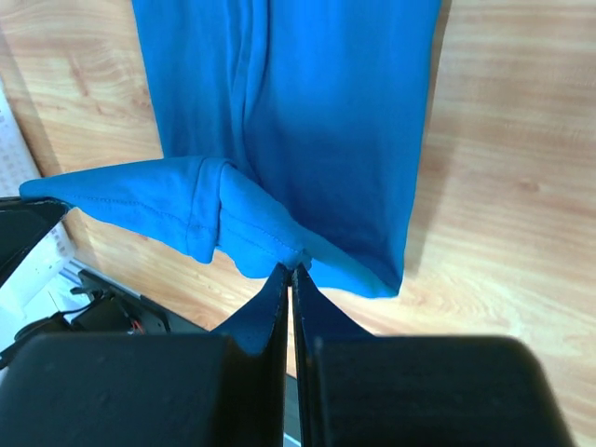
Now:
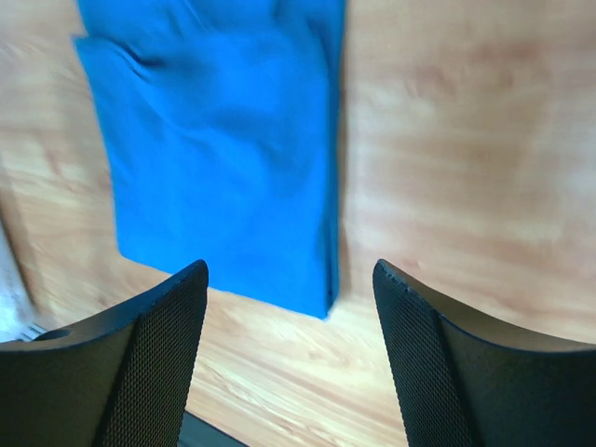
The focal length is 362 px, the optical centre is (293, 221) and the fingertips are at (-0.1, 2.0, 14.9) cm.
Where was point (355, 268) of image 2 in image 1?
[450, 194]
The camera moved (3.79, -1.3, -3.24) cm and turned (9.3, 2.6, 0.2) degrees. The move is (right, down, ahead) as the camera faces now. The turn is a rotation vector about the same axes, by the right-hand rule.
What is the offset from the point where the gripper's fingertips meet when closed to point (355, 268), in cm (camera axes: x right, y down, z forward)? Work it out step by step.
In image 1: (450, 194)
Lens distortion: small
With the camera's turn undone = (450, 194) rotated by (-9.3, -2.6, -0.2) degrees = (431, 252)
Parallax in x = 431 - 355 = 76 px
Pixels from centre = 431 - 293 = 138 px
Depth = (focal length · move right - pixels from centre · move ahead) / parallax = (362 · 3.79 - 138 · (-3.24)) / 76 = (1371.98 - (-447.12)) / 76 = 1819.1 / 76 = 23.9 cm
Right of the camera = (x - centre x) · depth / focal length = (355 - 293) · 23.9 / 362 = 4.1 cm
Down from the camera = (y - centre y) · depth / focal length = (268 - 221) · 23.9 / 362 = 3.1 cm
Offset = (right, down, depth) - fingertips = (4.1, 3.1, 23.9) - (-0.1, 2.0, 14.9) = (4.2, 1.1, 9.0) cm
Would closing now pinch that exact spot? no
